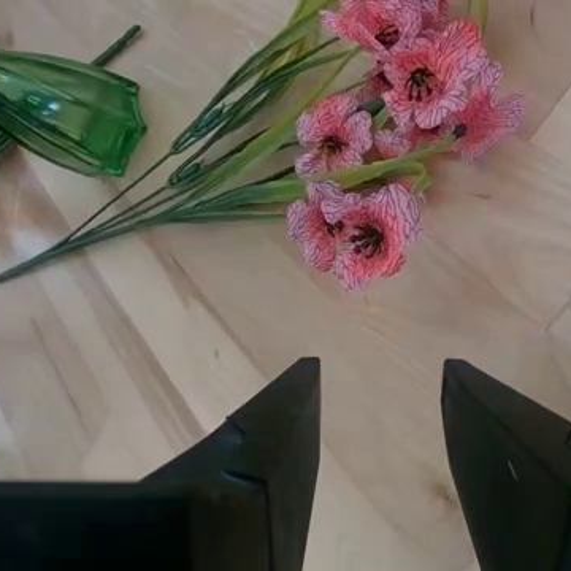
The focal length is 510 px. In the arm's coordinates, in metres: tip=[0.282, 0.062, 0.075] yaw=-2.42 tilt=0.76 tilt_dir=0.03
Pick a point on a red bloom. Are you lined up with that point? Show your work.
Red bloom: at (432, 70)
Where the gripper would land if lowered vertically: (509, 359)
Gap right in the image ~ -0.005 m
Gap up in the image ~ 0.084 m
Image right, in the arm's axes = (cos(yaw), sin(yaw)) = (cos(-2.42), sin(-2.42)) = (-0.751, -0.661)
Image up, in the arm's axes = (-sin(yaw), cos(yaw)) = (0.661, -0.751)
Move = gap right * image right + gap up * image up = -0.005 * (-0.751, -0.661) + 0.084 * (0.661, -0.751) = (0.059, -0.060) m
New position = tip + move = (0.282, 0.062) + (0.059, -0.060) = (0.341, 0.002) m
Distance to move = sqrt(0.059**2 + (-0.060)**2) = 0.084 m
Lined up (within 0.02 m)? 0.084 >= 0.02, so no
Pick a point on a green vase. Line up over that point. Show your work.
Green vase: at (61, 103)
Where the gripper would land if lowered vertically: (509, 359)
Gap right in the image ~ -0.214 m
Gap up in the image ~ 0.129 m
Image right, in the arm's axes = (cos(yaw), sin(yaw)) = (cos(-2.42), sin(-2.42)) = (-0.751, -0.661)
Image up, in the arm's axes = (-sin(yaw), cos(yaw)) = (0.661, -0.751)
Move = gap right * image right + gap up * image up = -0.214 * (-0.751, -0.661) + 0.129 * (0.661, -0.751) = (0.246, 0.045) m
New position = tip + move = (0.282, 0.062) + (0.246, 0.045) = (0.528, 0.107) m
Distance to move = sqrt(0.246**2 + 0.045**2) = 0.250 m
Lined up before moving (within 0.02 m)? 0.250 >= 0.02, so no
